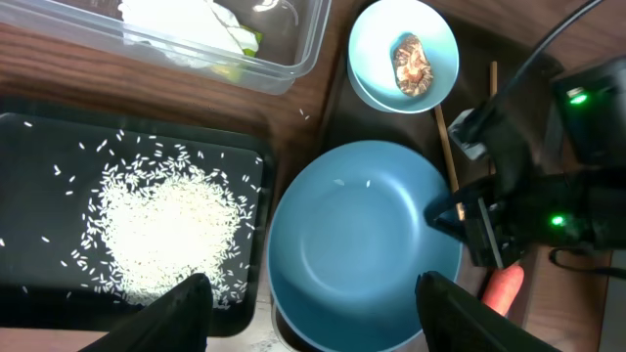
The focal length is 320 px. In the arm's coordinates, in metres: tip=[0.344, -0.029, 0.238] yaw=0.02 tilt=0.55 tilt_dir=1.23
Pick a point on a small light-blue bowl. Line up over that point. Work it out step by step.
Small light-blue bowl: at (394, 19)
Where the gripper would land: (264, 221)
Offset right in the picture ≈ 0.139 m
Offset up in the picture ≈ 0.226 m
Picture right, in the arm's axes = (cos(yaw), sin(yaw)) = (cos(0.02), sin(0.02)) = (1.000, 0.020)
Picture up, in the arm's axes = (-sin(yaw), cos(yaw)) = (-0.020, 1.000)
Move = offset right · picture right + offset up · picture up = 0.139 · (1.000, 0.020) + 0.226 · (-0.020, 1.000) = (0.134, 0.229) m
New position = tip + move = (0.344, -0.029) + (0.134, 0.229) = (0.478, 0.200) m
Length of the move = √(0.134² + 0.229²) = 0.265 m
Lined up before the move (within 0.02 m)? 0.265 ≥ 0.02, so no
